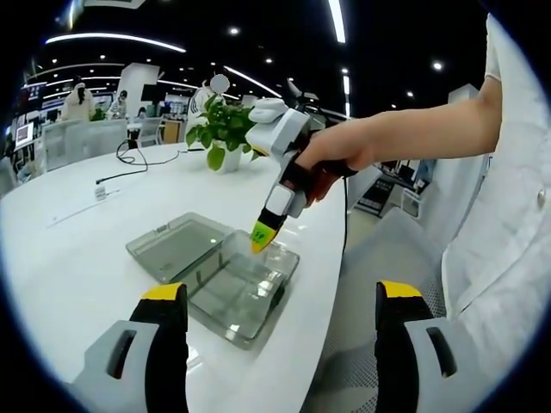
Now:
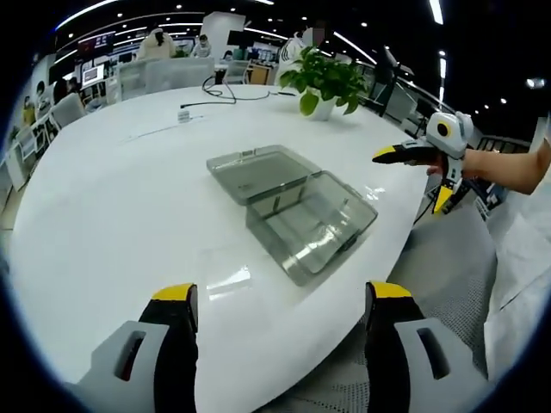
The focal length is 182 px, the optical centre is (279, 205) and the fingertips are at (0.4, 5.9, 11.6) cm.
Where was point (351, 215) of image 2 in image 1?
[275, 265]
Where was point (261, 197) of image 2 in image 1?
[182, 275]
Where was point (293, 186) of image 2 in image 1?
[210, 255]
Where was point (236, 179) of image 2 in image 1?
[156, 260]
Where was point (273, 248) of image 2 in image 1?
[208, 323]
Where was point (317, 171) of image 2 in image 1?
[230, 233]
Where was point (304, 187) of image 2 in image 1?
[221, 252]
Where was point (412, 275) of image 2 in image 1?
[355, 301]
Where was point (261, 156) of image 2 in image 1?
[175, 228]
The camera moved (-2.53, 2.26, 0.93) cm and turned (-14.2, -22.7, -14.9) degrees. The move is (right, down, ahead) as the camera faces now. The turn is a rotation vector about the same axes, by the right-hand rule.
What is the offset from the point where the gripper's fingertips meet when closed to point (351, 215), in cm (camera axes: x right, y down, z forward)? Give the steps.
Same point in image 1: (275, 265)
Lens distortion: too large to triangulate
Estimated depth: about 28.6 cm
Right of the camera: about 12.0 cm
Down from the camera: about 1.6 cm
Offset = (right, down, depth) - fingertips = (12.0, 1.6, 28.6) - (0.4, 5.9, 11.6) = (11.6, -4.3, 17.0) cm
Between the fingers? no
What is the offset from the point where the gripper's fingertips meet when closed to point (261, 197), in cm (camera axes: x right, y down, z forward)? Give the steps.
Same point in image 1: (182, 275)
Lens distortion: too large to triangulate
Estimated depth: about 23.4 cm
Right of the camera = (x - centre x) * depth / focal length = (261 - 279) * 23.4 / 182 = -2.3 cm
Down from the camera = (y - centre y) * depth / focal length = (197 - 205) * 23.4 / 182 = -1.0 cm
Offset = (right, down, depth) - fingertips = (-2.3, -1.0, 23.4) - (0.4, 5.9, 11.6) = (-2.7, -6.9, 11.8) cm
Between the fingers? no
